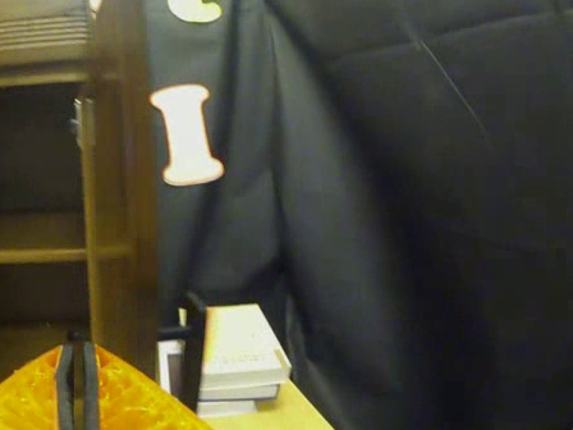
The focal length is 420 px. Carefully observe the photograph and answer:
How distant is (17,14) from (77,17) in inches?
2.59

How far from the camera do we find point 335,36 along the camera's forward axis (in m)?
0.911

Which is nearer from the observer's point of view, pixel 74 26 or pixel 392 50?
pixel 74 26

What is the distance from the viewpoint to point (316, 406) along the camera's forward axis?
40.78 inches

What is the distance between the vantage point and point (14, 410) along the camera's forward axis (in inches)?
3.18

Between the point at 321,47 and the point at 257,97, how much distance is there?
0.306 meters

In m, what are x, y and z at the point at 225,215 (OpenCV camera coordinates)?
(-0.178, 0.002, 1.195)

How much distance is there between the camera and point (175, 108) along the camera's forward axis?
3.541 feet

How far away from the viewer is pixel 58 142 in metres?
0.646

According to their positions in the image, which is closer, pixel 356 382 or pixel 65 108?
pixel 65 108

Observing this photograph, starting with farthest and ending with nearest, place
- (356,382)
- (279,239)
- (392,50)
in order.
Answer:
(279,239), (356,382), (392,50)

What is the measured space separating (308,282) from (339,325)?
0.162 m

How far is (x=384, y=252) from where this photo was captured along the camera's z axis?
37.06 inches

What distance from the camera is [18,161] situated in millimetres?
618

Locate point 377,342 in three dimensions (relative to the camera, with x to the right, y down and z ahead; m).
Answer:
(0.250, 0.331, 0.940)

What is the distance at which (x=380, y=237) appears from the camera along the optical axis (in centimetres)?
94.8

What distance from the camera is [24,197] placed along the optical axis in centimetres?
63.6

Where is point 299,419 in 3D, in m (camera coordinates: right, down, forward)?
(0.067, 0.377, 0.626)

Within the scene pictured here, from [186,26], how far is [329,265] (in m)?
0.864

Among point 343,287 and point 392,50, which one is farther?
point 343,287

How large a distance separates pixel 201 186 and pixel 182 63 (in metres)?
0.406

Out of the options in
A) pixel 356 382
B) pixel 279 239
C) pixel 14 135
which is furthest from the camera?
pixel 279 239

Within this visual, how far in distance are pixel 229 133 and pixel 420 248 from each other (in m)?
0.665
